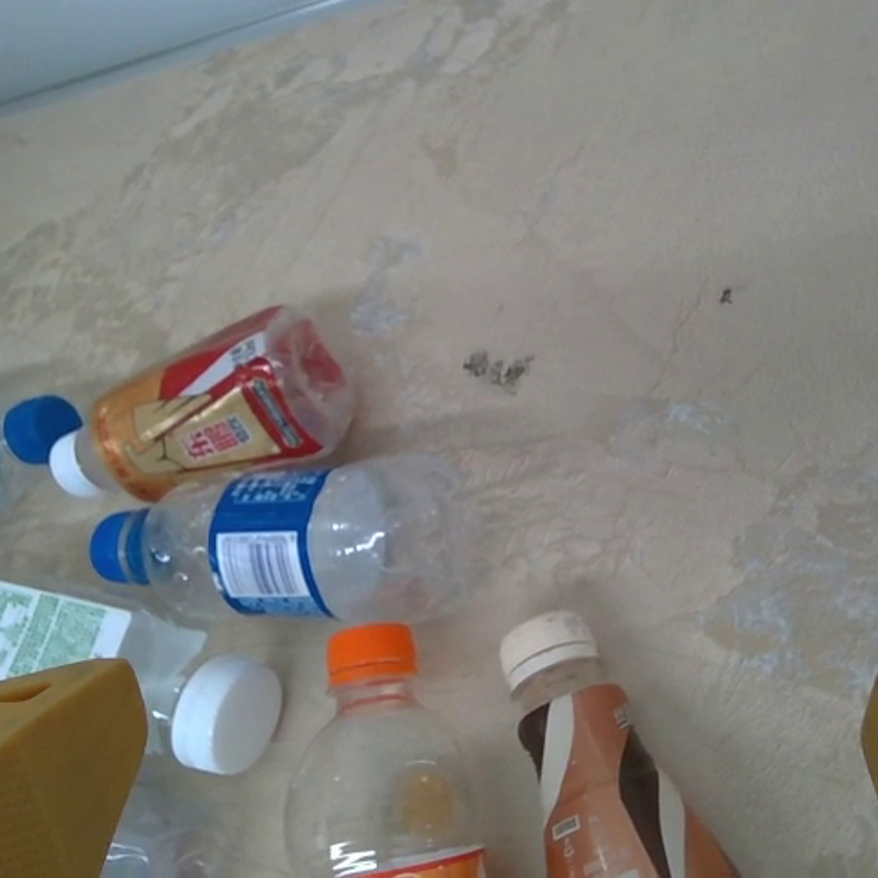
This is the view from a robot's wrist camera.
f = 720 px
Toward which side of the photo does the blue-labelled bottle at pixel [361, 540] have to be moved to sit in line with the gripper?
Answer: right
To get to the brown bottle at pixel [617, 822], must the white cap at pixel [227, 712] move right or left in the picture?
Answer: right
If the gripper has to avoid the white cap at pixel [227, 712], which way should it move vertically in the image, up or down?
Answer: up
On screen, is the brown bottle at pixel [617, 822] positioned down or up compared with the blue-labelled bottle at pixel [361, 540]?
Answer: down
